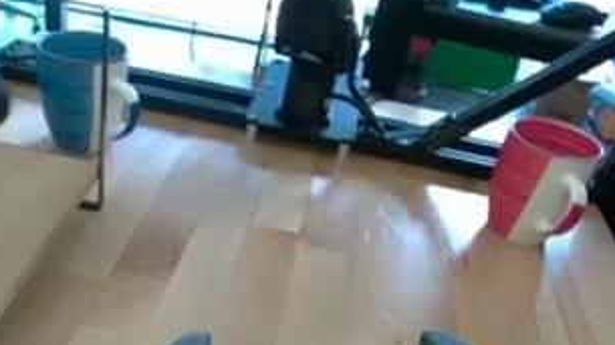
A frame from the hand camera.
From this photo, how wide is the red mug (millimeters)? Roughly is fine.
90
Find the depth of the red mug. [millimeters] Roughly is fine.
584
